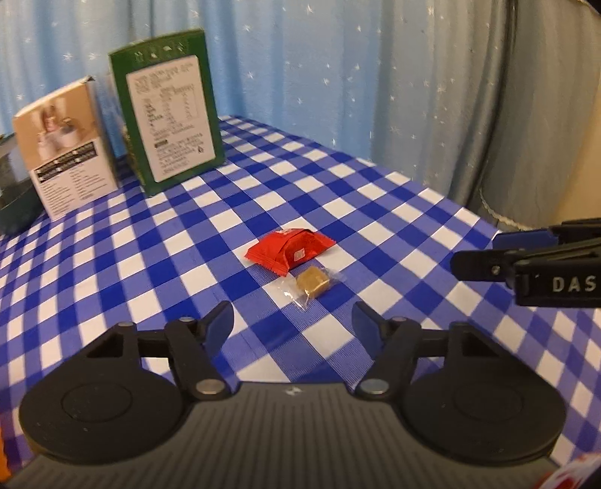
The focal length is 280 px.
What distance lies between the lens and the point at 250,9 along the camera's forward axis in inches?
19.41

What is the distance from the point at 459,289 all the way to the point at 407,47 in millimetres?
789

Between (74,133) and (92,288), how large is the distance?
0.235 m

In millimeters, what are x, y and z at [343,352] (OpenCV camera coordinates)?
(35, 79, 180)

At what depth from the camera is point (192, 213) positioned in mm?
302

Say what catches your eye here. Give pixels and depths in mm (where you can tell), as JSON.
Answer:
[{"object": "red snack packet", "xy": [290, 251], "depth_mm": 230}, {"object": "blue-and-white checked tablecloth", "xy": [150, 248], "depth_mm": 262}, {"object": "clear wrapper", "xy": [313, 286]}]

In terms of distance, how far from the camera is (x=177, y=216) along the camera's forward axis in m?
0.300

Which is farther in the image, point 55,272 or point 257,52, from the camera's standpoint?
point 257,52

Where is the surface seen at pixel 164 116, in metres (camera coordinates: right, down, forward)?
(-0.159, -0.150, 0.298)

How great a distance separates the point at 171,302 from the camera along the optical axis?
0.704ft

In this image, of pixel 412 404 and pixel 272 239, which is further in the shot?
pixel 272 239

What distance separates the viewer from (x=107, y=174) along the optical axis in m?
0.350

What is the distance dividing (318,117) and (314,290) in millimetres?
662

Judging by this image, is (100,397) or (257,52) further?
(257,52)

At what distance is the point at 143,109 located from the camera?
276mm

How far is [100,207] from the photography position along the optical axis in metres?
0.334

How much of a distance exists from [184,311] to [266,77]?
2.054 ft

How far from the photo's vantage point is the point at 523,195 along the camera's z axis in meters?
0.793
